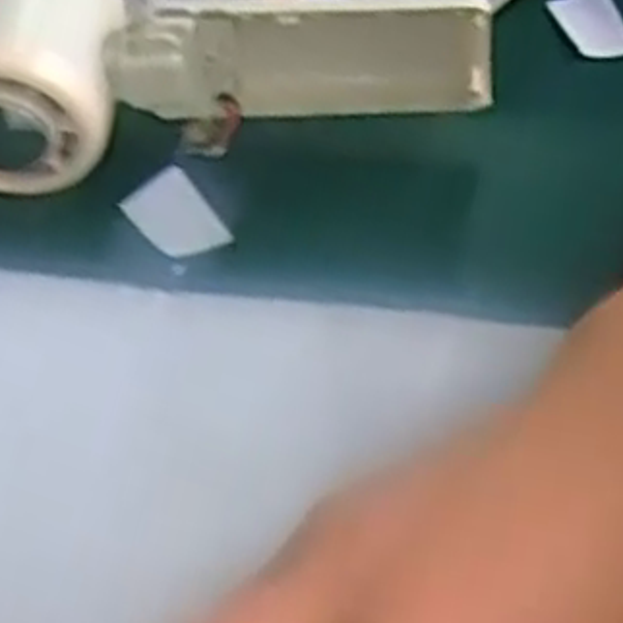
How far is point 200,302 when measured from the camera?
1.247 ft

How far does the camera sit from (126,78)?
39.6 cm

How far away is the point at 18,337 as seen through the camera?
1.231 ft

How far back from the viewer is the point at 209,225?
40.5 centimetres

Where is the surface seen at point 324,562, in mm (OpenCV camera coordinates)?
(3, 47, 265)

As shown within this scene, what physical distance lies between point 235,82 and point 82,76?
0.05 m

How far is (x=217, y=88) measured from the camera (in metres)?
0.41

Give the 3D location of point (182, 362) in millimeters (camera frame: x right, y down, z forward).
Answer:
(-34, 13, 368)

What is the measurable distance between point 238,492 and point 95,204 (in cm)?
10.3

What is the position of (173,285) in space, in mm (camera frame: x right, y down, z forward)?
(-38, -8, 387)

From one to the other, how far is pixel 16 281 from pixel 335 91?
0.361ft

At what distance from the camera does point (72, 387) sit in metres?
0.37

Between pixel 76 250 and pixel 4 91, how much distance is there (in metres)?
0.05

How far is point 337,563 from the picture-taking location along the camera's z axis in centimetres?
26.4

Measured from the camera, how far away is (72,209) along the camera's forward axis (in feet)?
1.33

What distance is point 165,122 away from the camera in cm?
41.2
